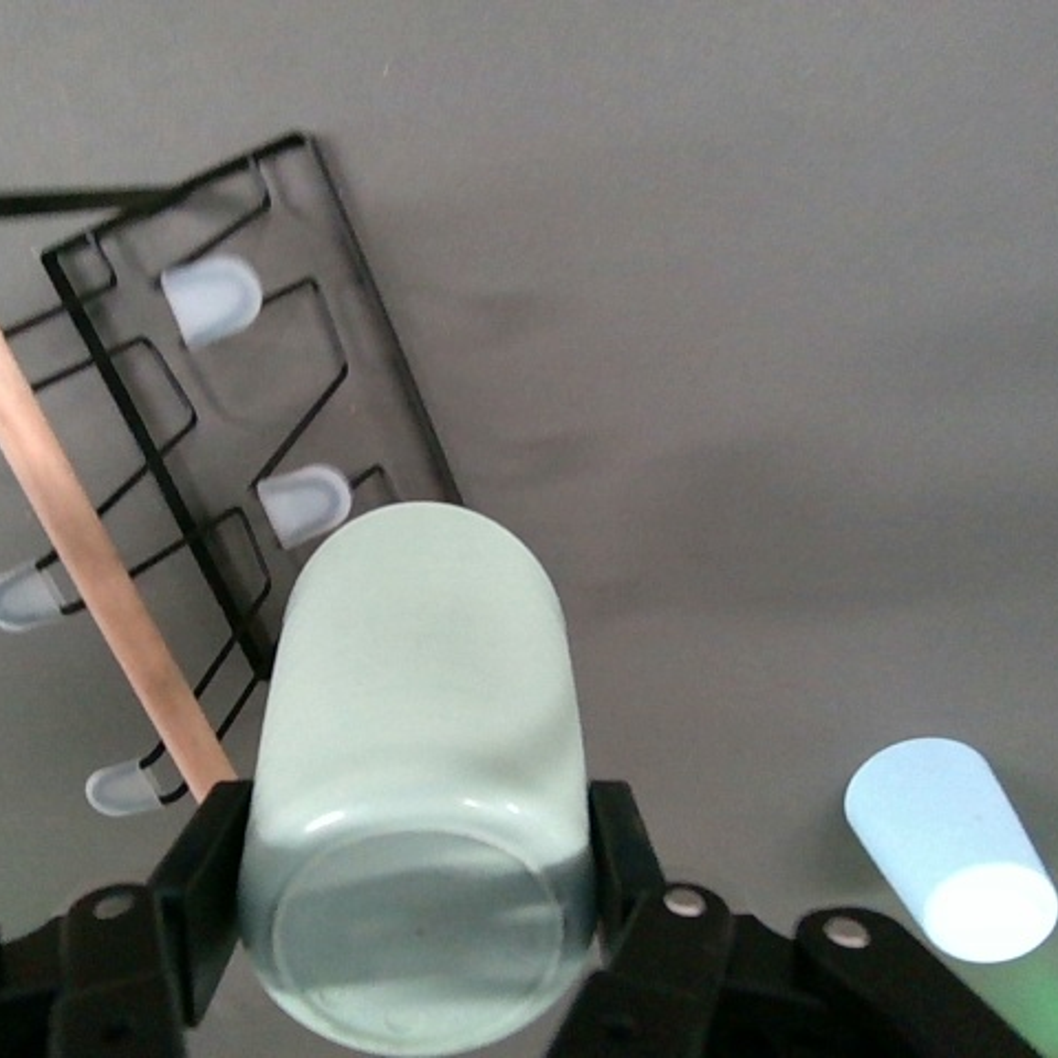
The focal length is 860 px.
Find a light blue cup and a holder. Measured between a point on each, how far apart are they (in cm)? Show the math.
Light blue cup: at (951, 849), depth ~ 37.6 cm
Holder: at (223, 450), depth ~ 40.1 cm
Offset across the image ~ 37.6 cm
Depth offset = 40.1 - 37.6 = 2.5 cm
Straight-line distance = sqrt(offset across the image**2 + depth offset**2) = sqrt(37.6**2 + 2.5**2) = 37.7 cm
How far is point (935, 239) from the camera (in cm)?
34.8
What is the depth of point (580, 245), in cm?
35.7
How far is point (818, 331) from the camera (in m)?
0.364
